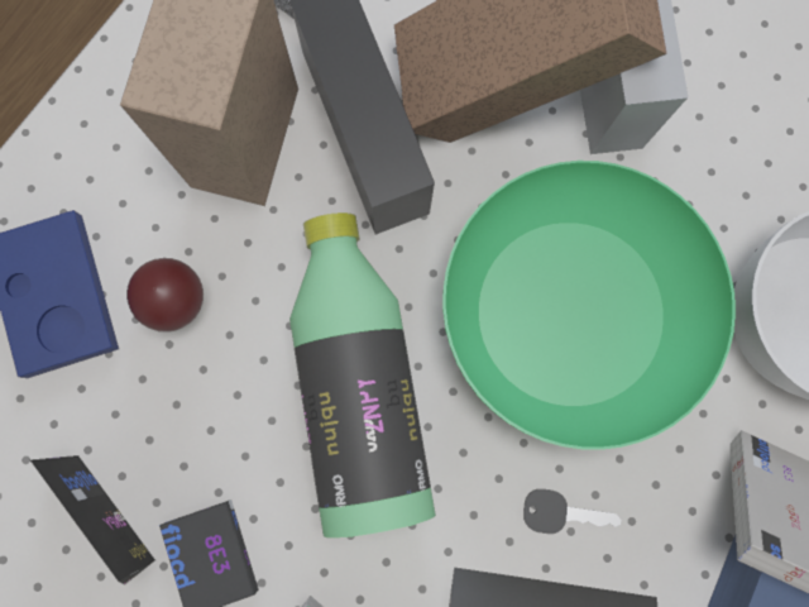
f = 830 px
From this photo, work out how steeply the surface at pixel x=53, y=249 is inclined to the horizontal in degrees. about 0 degrees
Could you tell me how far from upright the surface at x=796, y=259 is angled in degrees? about 90 degrees
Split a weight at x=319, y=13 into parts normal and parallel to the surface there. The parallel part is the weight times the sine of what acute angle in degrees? about 0 degrees
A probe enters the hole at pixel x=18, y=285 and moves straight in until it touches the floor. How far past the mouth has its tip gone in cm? about 0.5 centimeters
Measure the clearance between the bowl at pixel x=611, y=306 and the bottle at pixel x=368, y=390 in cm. about 2.3 centimeters
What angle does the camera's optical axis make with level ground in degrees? about 82 degrees
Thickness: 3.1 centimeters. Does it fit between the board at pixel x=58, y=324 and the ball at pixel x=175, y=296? no
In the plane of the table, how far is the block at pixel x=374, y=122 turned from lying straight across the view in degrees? about 68 degrees
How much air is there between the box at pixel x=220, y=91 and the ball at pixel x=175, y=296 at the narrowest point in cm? about 4.6 centimeters
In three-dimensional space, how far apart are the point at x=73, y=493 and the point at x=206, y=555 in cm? about 7.7 centimeters
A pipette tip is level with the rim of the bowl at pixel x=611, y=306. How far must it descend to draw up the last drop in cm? about 4.5 centimeters
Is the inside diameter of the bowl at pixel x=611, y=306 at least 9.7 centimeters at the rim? yes
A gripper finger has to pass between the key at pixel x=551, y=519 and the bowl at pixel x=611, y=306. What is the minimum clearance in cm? about 3.9 centimeters
